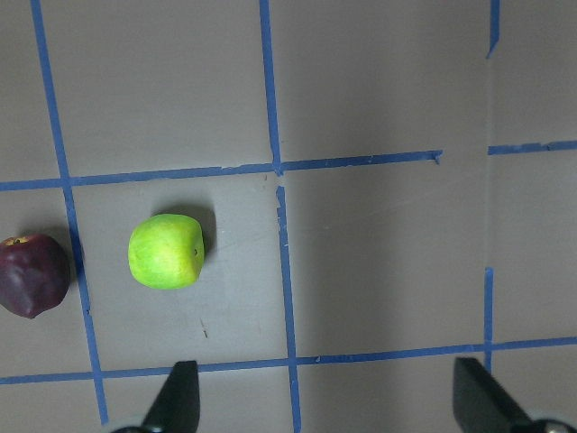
- If the robot grabbed the dark maroon apple near <34, 266> when it meant to grab the green apple near <165, 244>, did it err to the left or right?
[a] left
[b] right
- [a] left
- Trimming the picture from its right side, which would disappear sooner: the green apple near <165, 244> or the dark maroon apple near <34, 266>?
[a] the dark maroon apple
[b] the green apple
- [b] the green apple
